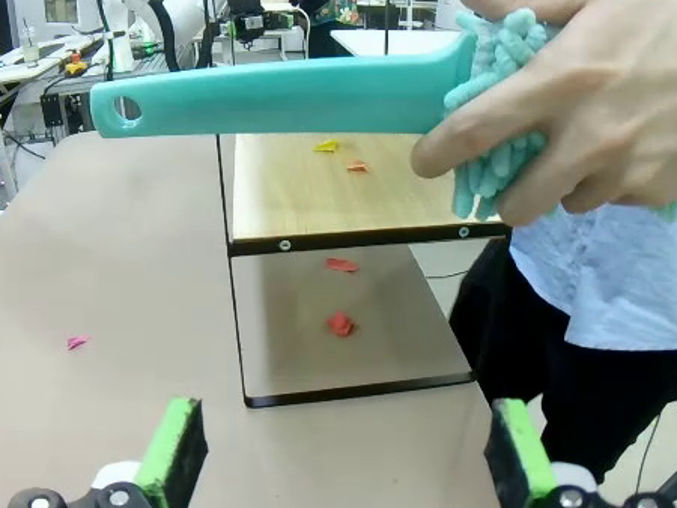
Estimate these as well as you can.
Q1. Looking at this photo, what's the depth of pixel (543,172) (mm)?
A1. Approx. 182mm.

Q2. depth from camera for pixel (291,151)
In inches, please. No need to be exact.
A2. Approx. 19in.

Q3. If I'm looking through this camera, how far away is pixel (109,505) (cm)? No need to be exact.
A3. Approx. 9cm.

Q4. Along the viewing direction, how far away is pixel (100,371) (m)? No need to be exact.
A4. Approx. 0.49m.

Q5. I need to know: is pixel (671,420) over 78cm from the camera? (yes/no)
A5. Yes.

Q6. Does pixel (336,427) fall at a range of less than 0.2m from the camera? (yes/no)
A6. No.

